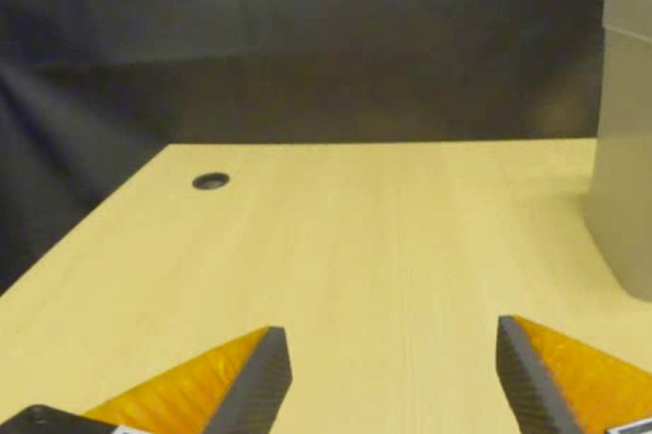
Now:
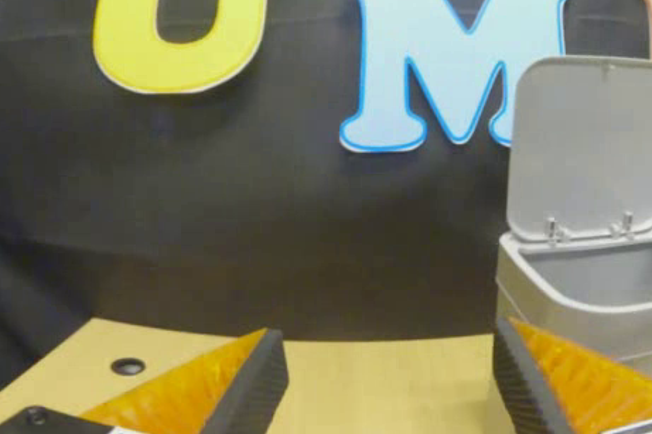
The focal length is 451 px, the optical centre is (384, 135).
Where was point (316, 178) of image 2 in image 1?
out of view
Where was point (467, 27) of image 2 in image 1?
out of view
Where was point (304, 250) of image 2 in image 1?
[399, 40]
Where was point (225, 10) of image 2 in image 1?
out of view
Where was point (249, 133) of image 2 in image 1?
out of view
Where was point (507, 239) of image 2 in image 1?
out of view
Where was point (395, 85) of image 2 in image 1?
out of view
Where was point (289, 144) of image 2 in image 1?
out of view
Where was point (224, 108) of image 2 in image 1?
out of view
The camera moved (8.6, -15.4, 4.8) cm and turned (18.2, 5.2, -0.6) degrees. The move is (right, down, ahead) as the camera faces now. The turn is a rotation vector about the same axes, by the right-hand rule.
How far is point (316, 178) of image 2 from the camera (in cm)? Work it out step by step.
Match in image 1: out of view, so can't triangulate
Depth ≈ 70.6 cm
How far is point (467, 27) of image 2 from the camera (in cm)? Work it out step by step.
Match in image 1: out of view, so can't triangulate
Depth ≈ 72.8 cm
